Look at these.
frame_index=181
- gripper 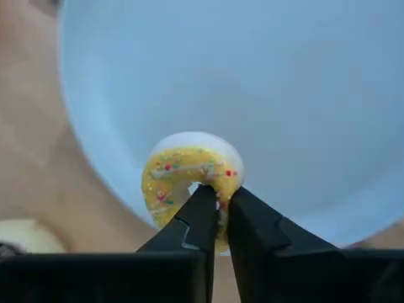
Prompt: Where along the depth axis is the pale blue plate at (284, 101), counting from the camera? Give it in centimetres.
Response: 14.1 centimetres

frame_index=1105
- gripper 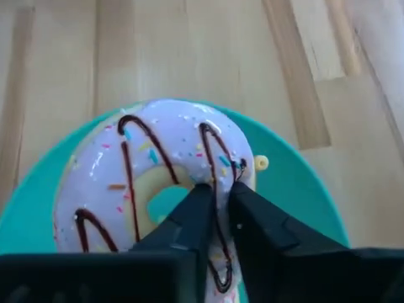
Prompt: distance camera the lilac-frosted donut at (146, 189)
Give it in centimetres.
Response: 10.3 centimetres

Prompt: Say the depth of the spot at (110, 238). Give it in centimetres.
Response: 10.0 centimetres

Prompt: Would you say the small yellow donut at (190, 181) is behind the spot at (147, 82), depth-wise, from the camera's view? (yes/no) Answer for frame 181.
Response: No

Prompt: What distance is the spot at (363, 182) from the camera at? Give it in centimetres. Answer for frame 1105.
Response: 19.1 centimetres

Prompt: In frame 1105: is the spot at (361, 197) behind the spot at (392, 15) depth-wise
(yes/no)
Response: No

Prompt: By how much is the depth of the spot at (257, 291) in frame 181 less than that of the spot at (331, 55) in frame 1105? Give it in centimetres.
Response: 15.1 centimetres

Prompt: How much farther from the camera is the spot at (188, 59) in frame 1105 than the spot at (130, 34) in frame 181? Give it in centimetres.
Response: 7.4 centimetres

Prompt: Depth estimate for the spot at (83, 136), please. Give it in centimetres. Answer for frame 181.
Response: 15.1 centimetres

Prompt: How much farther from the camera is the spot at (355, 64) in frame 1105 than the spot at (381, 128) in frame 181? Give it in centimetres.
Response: 8.6 centimetres

